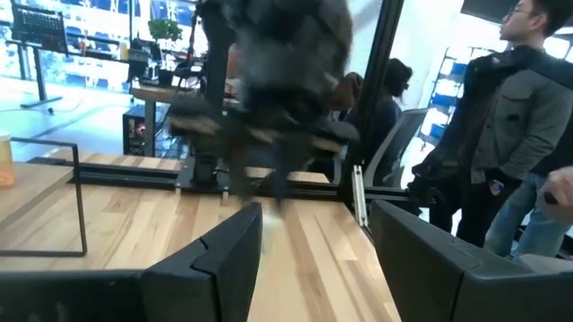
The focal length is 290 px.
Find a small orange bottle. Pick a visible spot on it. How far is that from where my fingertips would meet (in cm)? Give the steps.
Where the fingertips would meet: pixel (316, 214), depth ≈ 11.0 cm
Small orange bottle: pixel (6, 162), depth ≈ 31.6 cm
Forward = object depth - fingertip depth = 31.6 - 11.0 = 20.6 cm
Right of the fingertips ≈ -32.1 cm
Down from the fingertips ≈ -2.1 cm
Total distance = √(forward² + right² + down²) = √(20.6² + (-32.1)² + (-2.1)²) = 38.2 cm
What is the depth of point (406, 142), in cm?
164.3
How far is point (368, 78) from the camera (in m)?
0.69
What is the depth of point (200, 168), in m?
0.69
